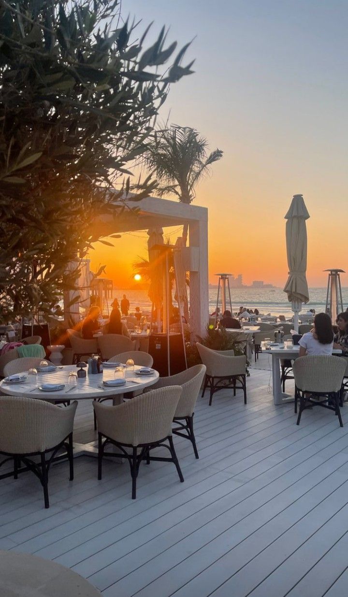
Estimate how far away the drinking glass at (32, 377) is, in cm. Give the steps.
Edges: (35, 368), (36, 386)
Actual size ≈ 19.2 cm
Size in the image = √((36 − 35)² + (386 − 368)²) = 18 px
Focal length ≈ 450 px
Distance = focal length × actual size ÷ size in the image = 450 × 19.2 ÷ 18 = 480.0 cm
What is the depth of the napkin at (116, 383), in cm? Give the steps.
Edges: (103, 385), (126, 381)
Actual size ≈ 23.4 cm
Size in the image = √((126 − 103)² + (385 − 381)²) = 23 px
Distance = focal length × actual size ÷ size in the image = 450 × 23.4 ÷ 23 = 457.8 cm
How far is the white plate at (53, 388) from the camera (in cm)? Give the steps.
Edges: (39, 387), (64, 388)
Actual size ≈ 24.5 cm
Size in the image = √((64 − 39)² + (388 − 387)²) = 25 px
Distance = focal length × actual size ÷ size in the image = 450 × 24.5 ÷ 25 = 441.0 cm
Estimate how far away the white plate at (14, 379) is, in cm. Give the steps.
Edges: (3, 379), (26, 378)
Actual size ≈ 25.1 cm
Size in the image = √((26 − 3)² + (379 − 378)²) = 23 px
Distance = focal length × actual size ÷ size in the image = 450 × 25.1 ÷ 23 = 491.1 cm
